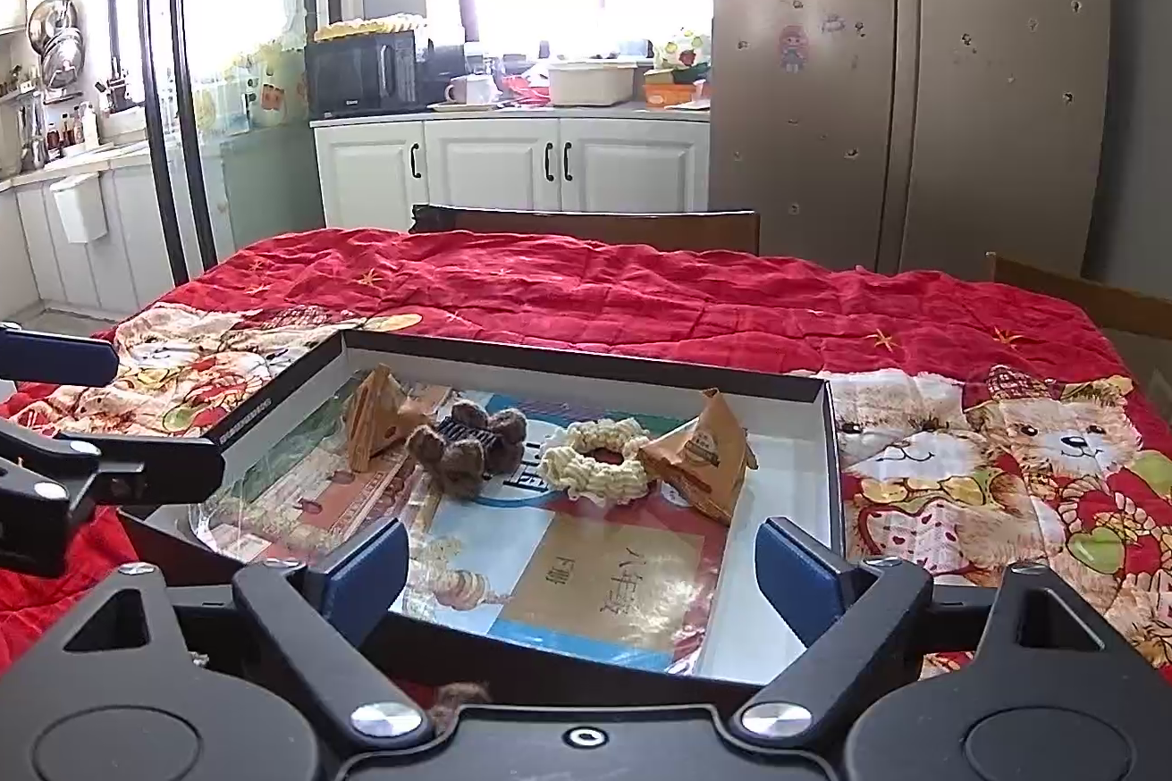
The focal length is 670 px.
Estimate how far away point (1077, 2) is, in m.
0.963
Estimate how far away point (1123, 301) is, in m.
0.606
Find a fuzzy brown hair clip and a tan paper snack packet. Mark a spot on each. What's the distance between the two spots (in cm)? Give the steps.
Fuzzy brown hair clip: pixel (471, 444), depth ≈ 31.8 cm
Tan paper snack packet: pixel (704, 457), depth ≈ 30.2 cm
Difference in the image plane ≈ 11.0 cm
Depth difference = 31.8 - 30.2 = 1.6 cm
Straight-line distance = √(difference in the image plane² + depth difference²) = √(11.0² + 1.6²) = 11.1 cm
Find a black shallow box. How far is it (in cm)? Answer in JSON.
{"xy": [411, 650], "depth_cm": 22.1}
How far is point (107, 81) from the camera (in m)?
2.759
